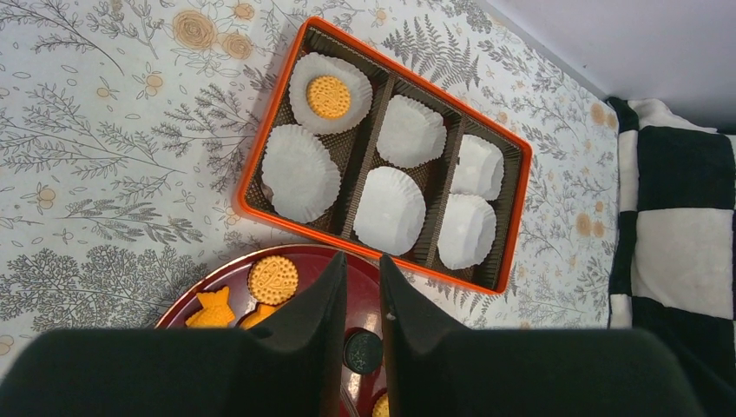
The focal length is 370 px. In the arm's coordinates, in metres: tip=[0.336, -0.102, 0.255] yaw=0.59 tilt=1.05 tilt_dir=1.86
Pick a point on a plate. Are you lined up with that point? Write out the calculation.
Plate: pixel (364, 387)
Going straight down, the gripper lands at: (257, 253)
Gap right in the picture ≈ 0.122 m
Gap up in the picture ≈ -0.145 m
Picture right, in the arm's axes = (cos(yaw), sin(yaw)) = (cos(0.59), sin(0.59)) = (0.831, 0.556)
Picture up, in the arm's axes = (-sin(yaw), cos(yaw)) = (-0.556, 0.831)
Move = gap right · picture right + gap up · picture up = 0.122 · (0.831, 0.556) + (-0.145) · (-0.556, 0.831) = (0.182, -0.053) m
Target = tip + move = (0.336, -0.102) + (0.182, -0.053) = (0.518, -0.155) m
Distance to move = √(0.182² + (-0.053)²) = 0.190 m
Lined up (within 0.02 m)? 0.190 ≥ 0.02, so no
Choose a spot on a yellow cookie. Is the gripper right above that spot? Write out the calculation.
Yellow cookie: pixel (328, 93)
Going straight down, the gripper lands at: (257, 253)
Gap right in the picture ≈ 0.069 m
Gap up in the picture ≈ 0.172 m
Picture right, in the arm's axes = (cos(yaw), sin(yaw)) = (cos(0.59), sin(0.59)) = (0.831, 0.556)
Picture up, in the arm's axes = (-sin(yaw), cos(yaw)) = (-0.556, 0.831)
Move = gap right · picture right + gap up · picture up = 0.069 · (0.831, 0.556) + 0.172 · (-0.556, 0.831) = (-0.038, 0.181) m
Target = tip + move = (0.336, -0.102) + (-0.038, 0.181) = (0.298, 0.079) m
Distance to move = √((-0.038)² + 0.181²) = 0.185 m
Lined up (within 0.02 m)? 0.185 ≥ 0.02, so no
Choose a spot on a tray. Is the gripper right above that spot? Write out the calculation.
Tray: pixel (320, 38)
Going straight down, the gripper lands at: (257, 253)
Gap right in the picture ≈ 0.052 m
Gap up in the picture ≈ 0.219 m
Picture right, in the arm's axes = (cos(yaw), sin(yaw)) = (cos(0.59), sin(0.59)) = (0.831, 0.556)
Picture up, in the arm's axes = (-sin(yaw), cos(yaw)) = (-0.556, 0.831)
Move = gap right · picture right + gap up · picture up = 0.052 · (0.831, 0.556) + 0.219 · (-0.556, 0.831) = (-0.079, 0.211) m
Target = tip + move = (0.336, -0.102) + (-0.079, 0.211) = (0.257, 0.109) m
Distance to move = √((-0.079)² + 0.211²) = 0.225 m
Lined up (within 0.02 m)? 0.225 ≥ 0.02, so no
